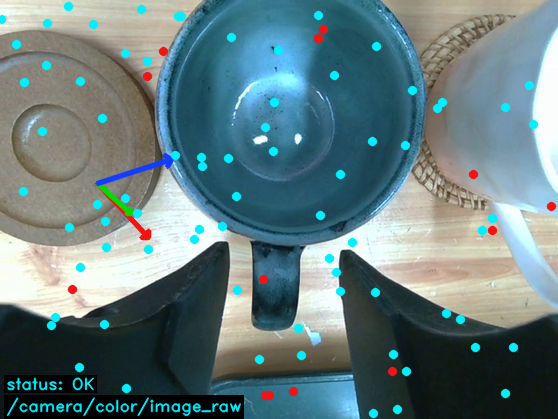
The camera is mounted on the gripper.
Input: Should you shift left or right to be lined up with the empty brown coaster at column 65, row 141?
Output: Left.
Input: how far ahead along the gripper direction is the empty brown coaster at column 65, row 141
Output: Around 2.4 inches.
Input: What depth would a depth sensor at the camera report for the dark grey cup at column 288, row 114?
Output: Around 5.0 inches.
